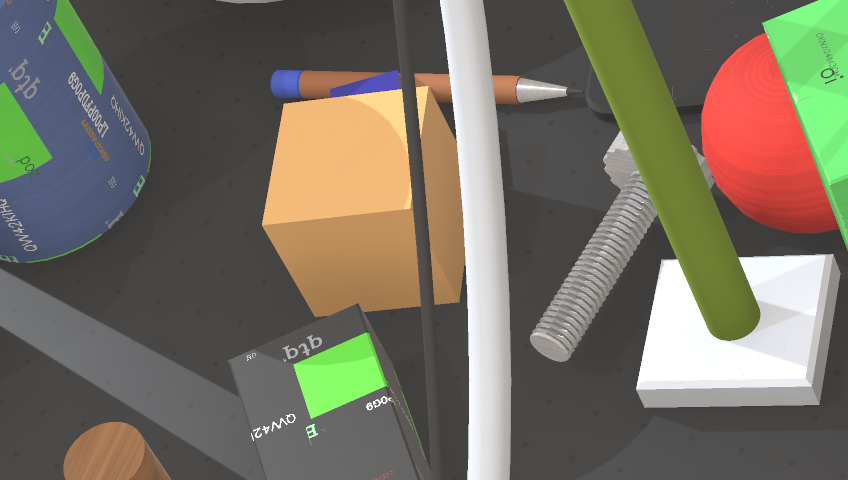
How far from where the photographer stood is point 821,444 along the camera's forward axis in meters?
1.156

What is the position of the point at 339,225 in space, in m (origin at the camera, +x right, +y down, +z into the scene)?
(-0.030, -0.005, 1.216)

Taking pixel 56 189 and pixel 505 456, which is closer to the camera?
pixel 505 456

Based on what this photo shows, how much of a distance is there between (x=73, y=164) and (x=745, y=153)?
0.872 feet

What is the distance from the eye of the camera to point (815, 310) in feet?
3.845

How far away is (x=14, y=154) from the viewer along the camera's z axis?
4.167ft

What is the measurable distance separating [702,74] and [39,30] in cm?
24.2

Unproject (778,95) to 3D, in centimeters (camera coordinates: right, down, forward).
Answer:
(12.0, -4.9, 116.7)

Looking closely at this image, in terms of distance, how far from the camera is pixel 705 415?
1.179 meters

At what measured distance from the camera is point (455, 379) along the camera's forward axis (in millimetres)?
1224

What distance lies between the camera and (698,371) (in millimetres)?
1172

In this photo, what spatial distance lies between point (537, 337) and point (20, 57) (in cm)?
21.7

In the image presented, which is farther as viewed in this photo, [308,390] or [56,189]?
[56,189]

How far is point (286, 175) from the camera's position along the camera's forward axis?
4.043ft

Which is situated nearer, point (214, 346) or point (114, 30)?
point (214, 346)

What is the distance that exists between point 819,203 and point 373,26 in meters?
0.241

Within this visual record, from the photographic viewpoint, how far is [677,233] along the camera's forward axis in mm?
1132
